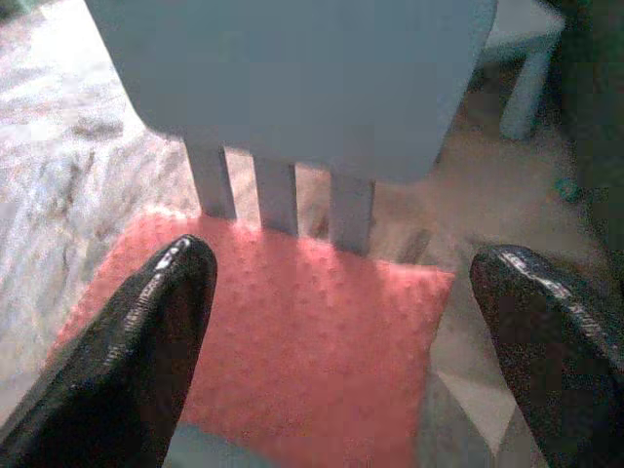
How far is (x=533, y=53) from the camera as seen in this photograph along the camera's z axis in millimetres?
843

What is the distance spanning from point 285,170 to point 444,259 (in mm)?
542

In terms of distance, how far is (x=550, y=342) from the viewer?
72 millimetres

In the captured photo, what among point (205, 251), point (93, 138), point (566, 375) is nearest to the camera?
point (566, 375)

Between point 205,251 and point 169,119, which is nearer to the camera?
point 205,251

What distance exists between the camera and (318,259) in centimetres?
43.9

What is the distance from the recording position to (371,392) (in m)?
0.354

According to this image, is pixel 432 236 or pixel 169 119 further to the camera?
pixel 432 236

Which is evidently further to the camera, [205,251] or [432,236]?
[432,236]

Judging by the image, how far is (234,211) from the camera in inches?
20.76

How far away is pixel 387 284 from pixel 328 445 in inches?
6.37

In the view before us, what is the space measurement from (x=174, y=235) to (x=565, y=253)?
784 millimetres

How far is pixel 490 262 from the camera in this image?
9.2cm

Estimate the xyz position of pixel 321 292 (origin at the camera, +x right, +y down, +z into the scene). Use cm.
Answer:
(0.9, 6.1, 40.8)

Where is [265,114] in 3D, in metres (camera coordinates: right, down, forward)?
(-0.045, -0.116, 0.384)

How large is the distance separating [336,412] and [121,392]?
0.325 metres

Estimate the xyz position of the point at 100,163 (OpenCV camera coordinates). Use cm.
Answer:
(-62.4, -20.9, 116.4)

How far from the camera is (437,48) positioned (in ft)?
0.936

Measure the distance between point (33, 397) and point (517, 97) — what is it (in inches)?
42.66

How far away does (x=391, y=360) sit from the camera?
0.366 metres

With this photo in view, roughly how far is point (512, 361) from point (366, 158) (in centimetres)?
30.3

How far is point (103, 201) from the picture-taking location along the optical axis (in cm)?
107.4

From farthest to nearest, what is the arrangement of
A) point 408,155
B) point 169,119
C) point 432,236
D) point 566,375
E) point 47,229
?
point 47,229, point 432,236, point 169,119, point 408,155, point 566,375
